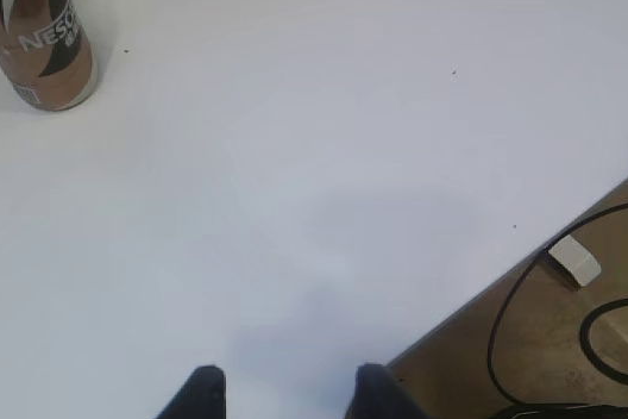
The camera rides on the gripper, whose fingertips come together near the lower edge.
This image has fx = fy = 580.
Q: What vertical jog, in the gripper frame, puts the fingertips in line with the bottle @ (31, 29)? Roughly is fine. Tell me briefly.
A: Move the gripper 7 cm up.
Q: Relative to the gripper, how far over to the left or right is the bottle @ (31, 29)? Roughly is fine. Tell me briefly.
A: For the bottle @ (31, 29): 15 cm to the left.
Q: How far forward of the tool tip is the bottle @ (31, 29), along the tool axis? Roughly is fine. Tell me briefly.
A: Roughly 26 cm ahead of the tips.
